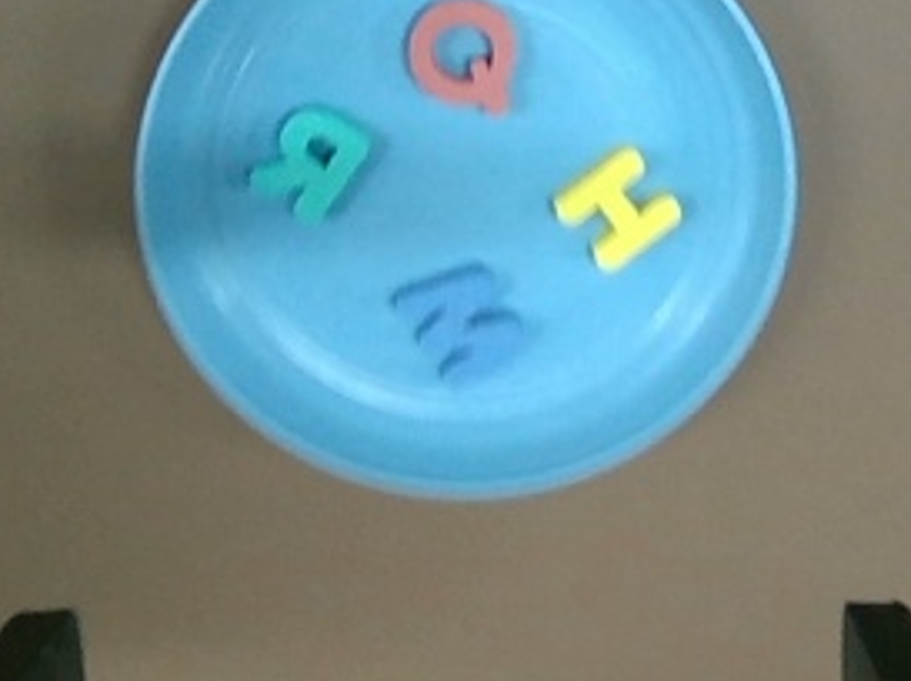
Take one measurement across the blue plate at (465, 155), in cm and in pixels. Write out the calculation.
True size ≈ 19.6 cm
Edges: (138, 183), (795, 183)
Size in pixels = 795 − 138 = 657 px
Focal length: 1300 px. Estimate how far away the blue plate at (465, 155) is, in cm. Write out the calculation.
Distance from the camera = focal length × true size ÷ size in pixels = 1300 × 19.6 ÷ 657 = 38.8 cm
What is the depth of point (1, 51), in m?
0.391
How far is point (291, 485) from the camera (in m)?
0.439
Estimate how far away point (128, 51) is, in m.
0.394
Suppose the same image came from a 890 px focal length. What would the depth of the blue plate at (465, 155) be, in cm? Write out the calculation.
Distance from the camera = focal length × true size ÷ size in pixels = 890 × 19.6 ÷ 657 = 26.6 cm
